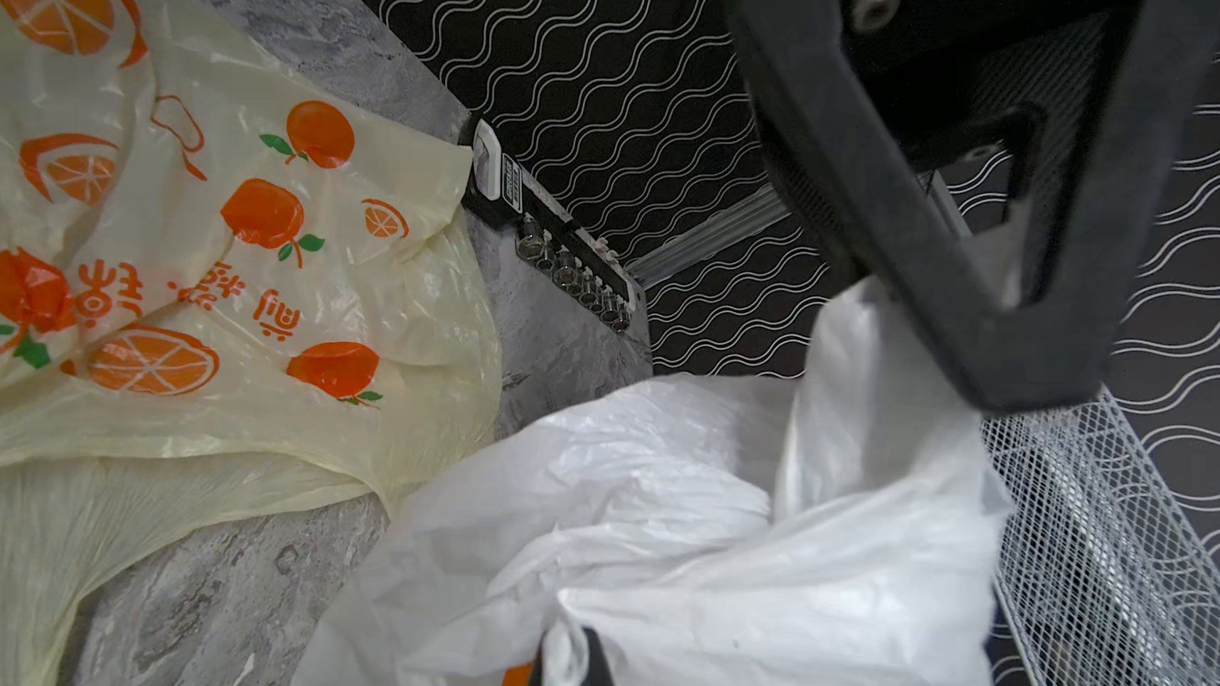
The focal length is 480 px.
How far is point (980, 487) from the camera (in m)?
0.091
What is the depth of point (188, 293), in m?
0.259
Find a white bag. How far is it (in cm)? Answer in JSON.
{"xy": [788, 615], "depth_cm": 8.9}
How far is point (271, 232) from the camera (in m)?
0.298
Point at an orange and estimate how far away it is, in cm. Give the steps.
Location: (148, 360)
Opposite edges: (150, 393), (156, 328)
Apparent span = √((156 − 150)² + (393 − 328)²) = 65 px
Actual span ≈ 3.3 cm
Distance from the camera = focal length × actual span ÷ apparent span = 480 × 3.3 ÷ 65 = 24.4 cm
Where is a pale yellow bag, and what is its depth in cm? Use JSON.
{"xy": [200, 283], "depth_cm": 26.5}
